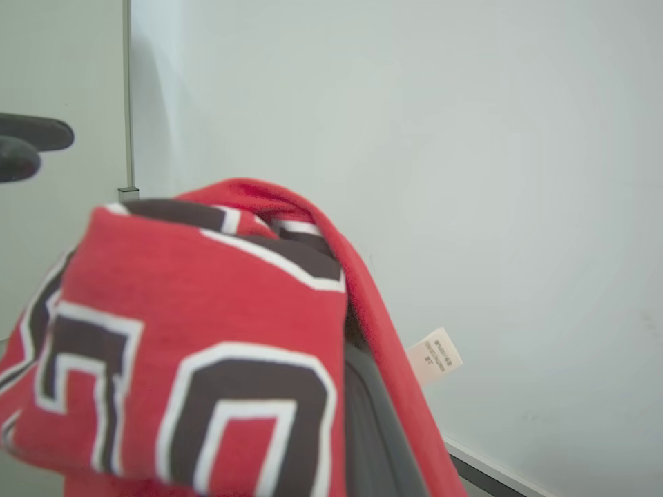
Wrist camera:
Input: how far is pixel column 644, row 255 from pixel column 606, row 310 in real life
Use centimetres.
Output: 8.9 cm
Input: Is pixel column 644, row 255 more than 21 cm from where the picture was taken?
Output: Yes
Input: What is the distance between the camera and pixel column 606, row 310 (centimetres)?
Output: 47.4 cm
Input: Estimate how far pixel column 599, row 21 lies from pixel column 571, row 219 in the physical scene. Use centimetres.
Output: 24.8 cm
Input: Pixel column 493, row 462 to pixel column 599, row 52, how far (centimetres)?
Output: 67.6 cm
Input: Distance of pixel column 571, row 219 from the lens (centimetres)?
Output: 48.0 cm
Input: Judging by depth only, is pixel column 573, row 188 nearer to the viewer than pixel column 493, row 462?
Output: Yes
